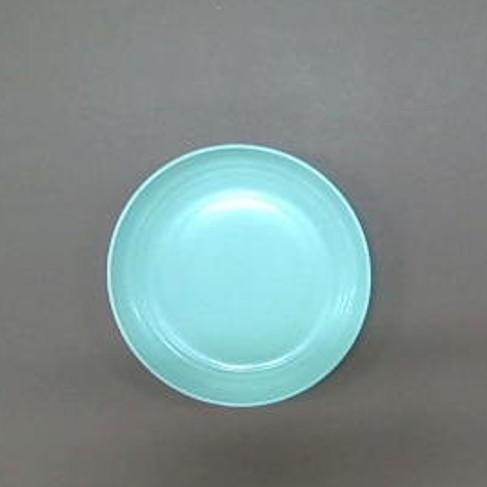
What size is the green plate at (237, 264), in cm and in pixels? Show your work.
True size ~ 19.6 cm
Edge pixels: (108, 276), (369, 276)
Apparent size = 369 - 108 = 261 px
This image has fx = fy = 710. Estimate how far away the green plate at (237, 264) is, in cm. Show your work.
Distance = focal length * true size / apparent size = 710 * 19.6 / 261 = 53.3 cm
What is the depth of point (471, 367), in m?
0.563
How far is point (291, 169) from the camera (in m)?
0.518
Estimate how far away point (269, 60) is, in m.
0.524
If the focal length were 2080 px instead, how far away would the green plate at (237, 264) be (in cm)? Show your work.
Distance = focal length * true size / apparent size = 2080 * 19.6 / 261 = 156.2 cm
